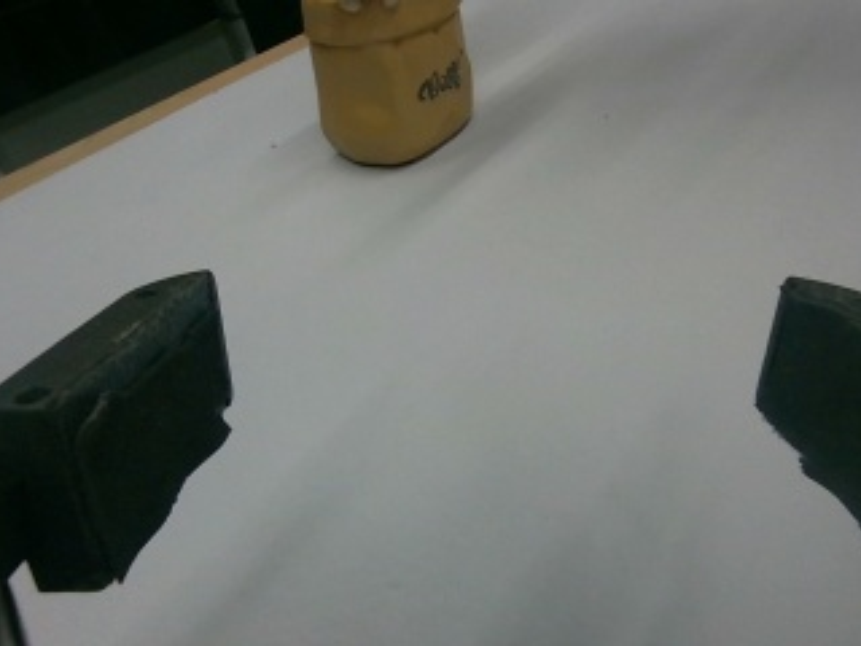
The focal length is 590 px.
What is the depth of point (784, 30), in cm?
35.5
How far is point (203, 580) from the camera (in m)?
0.15
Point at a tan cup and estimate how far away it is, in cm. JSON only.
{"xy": [386, 44], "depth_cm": 26.0}
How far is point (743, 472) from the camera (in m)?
0.15
